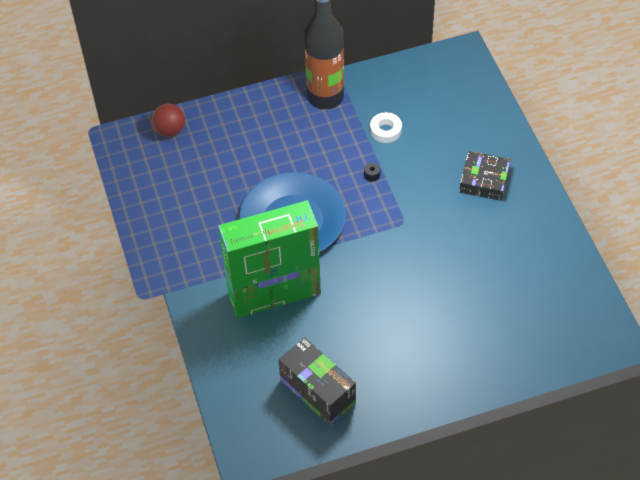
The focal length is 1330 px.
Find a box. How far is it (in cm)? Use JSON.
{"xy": [271, 258], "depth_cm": 230.9}
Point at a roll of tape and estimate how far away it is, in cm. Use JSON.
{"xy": [386, 121], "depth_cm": 267.2}
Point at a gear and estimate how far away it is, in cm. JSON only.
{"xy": [372, 172], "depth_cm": 258.4}
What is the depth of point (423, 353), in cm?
238.2
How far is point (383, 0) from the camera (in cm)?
304.0
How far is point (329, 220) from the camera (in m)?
2.539
